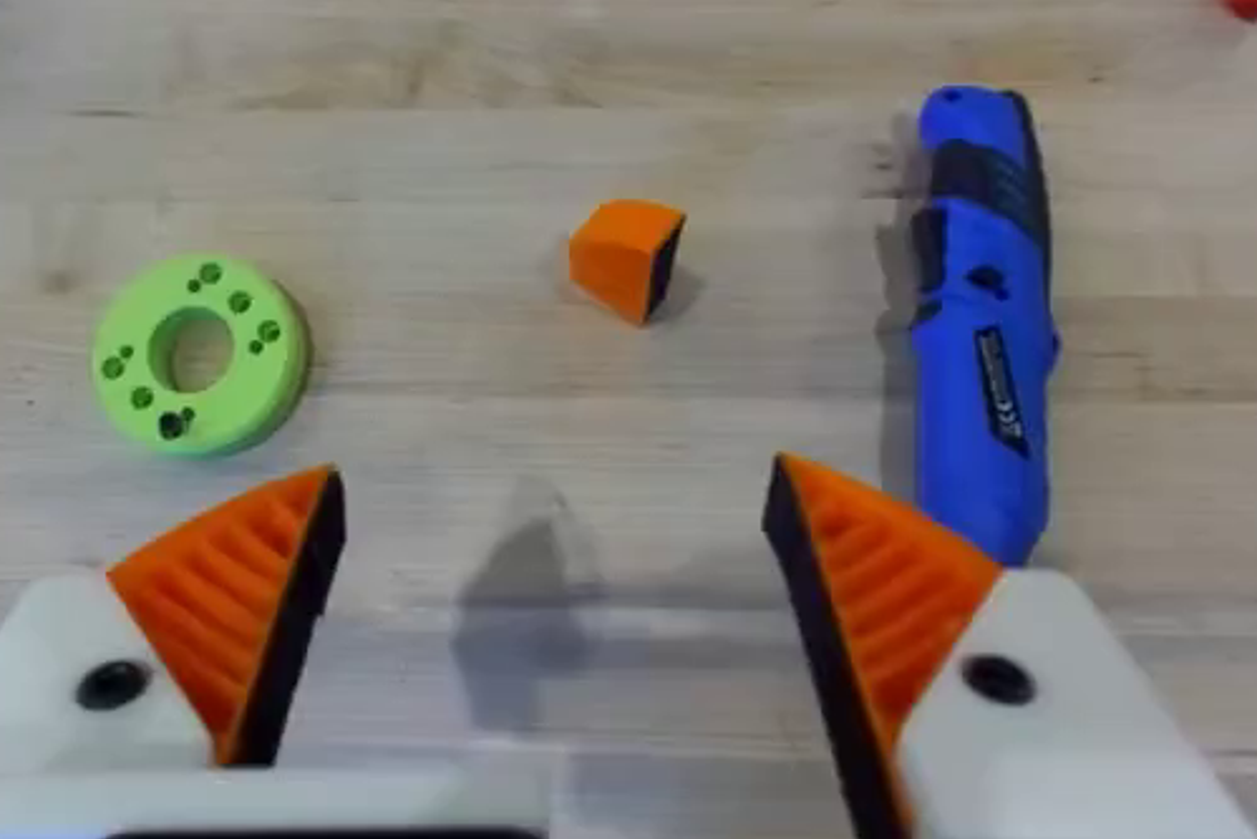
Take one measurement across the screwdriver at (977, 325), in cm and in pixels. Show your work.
Actual size ≈ 5.2 cm
Opposite edges: (912, 327), (1050, 324)
Size in pixels = √((1050 - 912)² + (327 - 324)²) = 138 px
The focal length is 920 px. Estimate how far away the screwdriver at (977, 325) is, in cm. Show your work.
Distance = focal length × actual size / size in pixels = 920 × 5.2 / 138 = 34.7 cm
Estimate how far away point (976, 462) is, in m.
0.350
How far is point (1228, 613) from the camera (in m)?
0.376
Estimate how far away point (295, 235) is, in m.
0.423
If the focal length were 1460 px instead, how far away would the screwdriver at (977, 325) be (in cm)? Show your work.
Distance = focal length × actual size / size in pixels = 1460 × 5.2 / 138 = 55.0 cm
